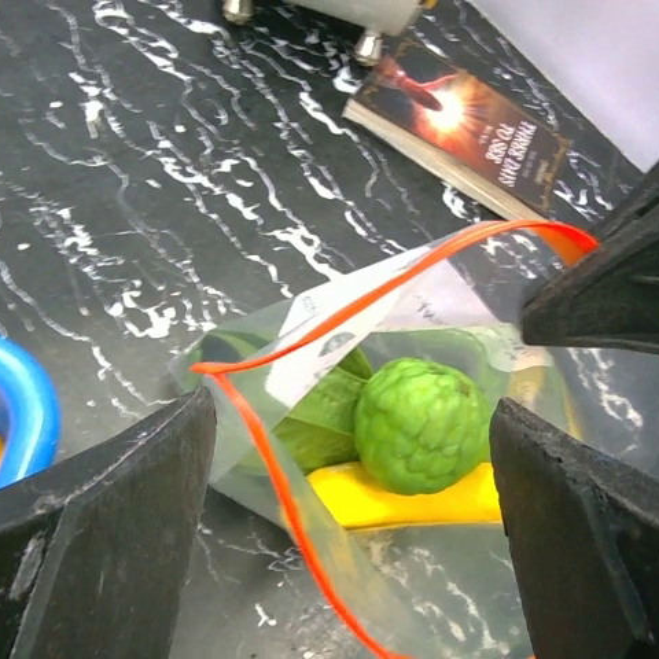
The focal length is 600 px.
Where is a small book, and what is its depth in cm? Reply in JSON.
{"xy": [446, 120], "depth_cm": 56.0}
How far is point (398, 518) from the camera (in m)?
0.316
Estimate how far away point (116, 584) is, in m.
0.093
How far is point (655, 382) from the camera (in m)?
0.530
